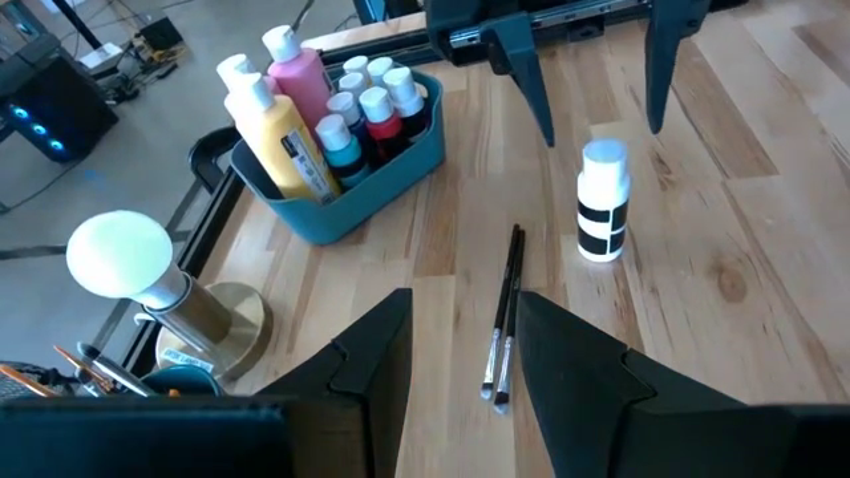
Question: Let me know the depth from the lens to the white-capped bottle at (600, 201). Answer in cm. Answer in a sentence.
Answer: The white-capped bottle at (600, 201) has a depth from the camera of 28.8 cm.

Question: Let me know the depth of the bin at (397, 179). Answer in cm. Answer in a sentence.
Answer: The bin at (397, 179) has a depth from the camera of 42.6 cm.

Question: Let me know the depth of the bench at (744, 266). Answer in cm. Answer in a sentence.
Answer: The bench at (744, 266) has a depth from the camera of 30.3 cm.

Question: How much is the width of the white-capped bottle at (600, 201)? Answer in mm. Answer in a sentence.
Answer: The breadth of the white-capped bottle at (600, 201) is about 32 mm.

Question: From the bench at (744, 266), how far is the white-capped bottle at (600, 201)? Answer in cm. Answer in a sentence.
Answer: Going straight from the bench at (744, 266) to the white-capped bottle at (600, 201) covers 11.9 cm.

